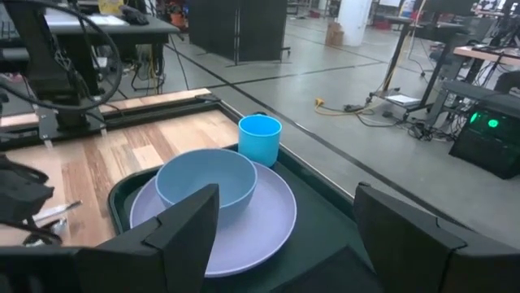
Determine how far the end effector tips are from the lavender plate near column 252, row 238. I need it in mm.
~308 millimetres

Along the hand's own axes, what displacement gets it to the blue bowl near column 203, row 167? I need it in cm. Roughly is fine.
left by 11 centimetres / down by 14 centimetres / forward by 32 centimetres

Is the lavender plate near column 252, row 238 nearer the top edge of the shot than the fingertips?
no

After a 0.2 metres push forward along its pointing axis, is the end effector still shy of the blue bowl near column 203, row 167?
yes

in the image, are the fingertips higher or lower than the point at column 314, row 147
lower

